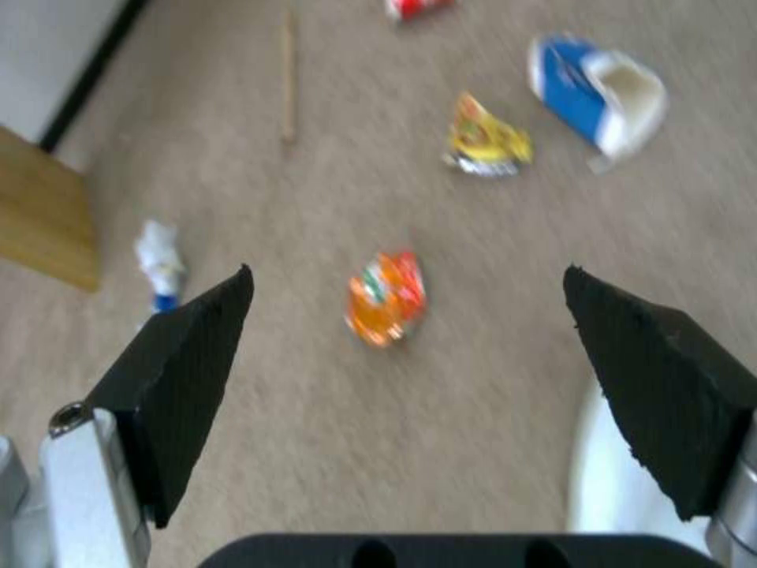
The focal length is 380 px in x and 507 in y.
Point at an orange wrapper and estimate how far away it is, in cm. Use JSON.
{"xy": [385, 297], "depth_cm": 43.1}
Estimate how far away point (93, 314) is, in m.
0.799
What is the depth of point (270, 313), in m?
0.557
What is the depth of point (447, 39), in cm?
53.2
